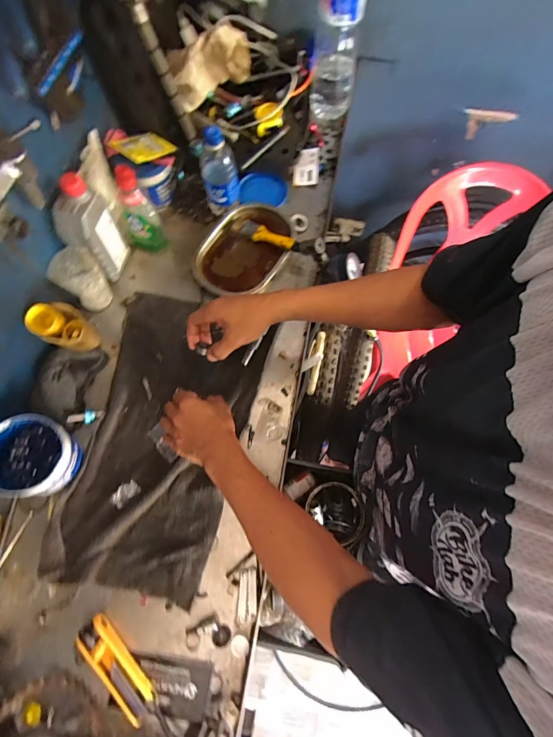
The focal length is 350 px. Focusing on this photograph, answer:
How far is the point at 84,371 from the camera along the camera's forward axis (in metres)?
0.597

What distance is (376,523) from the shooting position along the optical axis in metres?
0.421

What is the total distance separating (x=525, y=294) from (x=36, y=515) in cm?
66.3

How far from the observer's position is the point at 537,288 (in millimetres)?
241

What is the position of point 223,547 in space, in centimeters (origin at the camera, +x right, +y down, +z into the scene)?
(-8.1, 27.3, 53.9)

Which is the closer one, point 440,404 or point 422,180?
point 440,404

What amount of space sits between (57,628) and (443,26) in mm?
1236

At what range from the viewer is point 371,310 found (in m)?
0.473

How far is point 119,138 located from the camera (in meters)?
0.635

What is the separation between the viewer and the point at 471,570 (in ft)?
0.760

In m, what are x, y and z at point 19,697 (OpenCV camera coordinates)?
(-0.314, 0.402, 0.433)

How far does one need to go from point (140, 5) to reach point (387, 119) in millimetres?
677

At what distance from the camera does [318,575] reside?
1.100ft

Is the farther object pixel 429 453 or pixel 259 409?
pixel 259 409

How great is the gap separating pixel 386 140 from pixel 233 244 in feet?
2.173

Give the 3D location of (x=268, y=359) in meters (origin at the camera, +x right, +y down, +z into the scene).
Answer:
(-0.014, -0.016, 0.625)

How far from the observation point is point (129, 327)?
62.8 cm

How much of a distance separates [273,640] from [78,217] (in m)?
0.723

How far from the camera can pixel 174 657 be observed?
0.479m

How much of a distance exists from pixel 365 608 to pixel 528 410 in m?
0.206

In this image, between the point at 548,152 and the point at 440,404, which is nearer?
the point at 440,404

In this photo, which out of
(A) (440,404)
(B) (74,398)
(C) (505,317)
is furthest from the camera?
(B) (74,398)

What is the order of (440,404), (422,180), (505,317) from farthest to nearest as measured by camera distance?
(422,180) → (440,404) → (505,317)
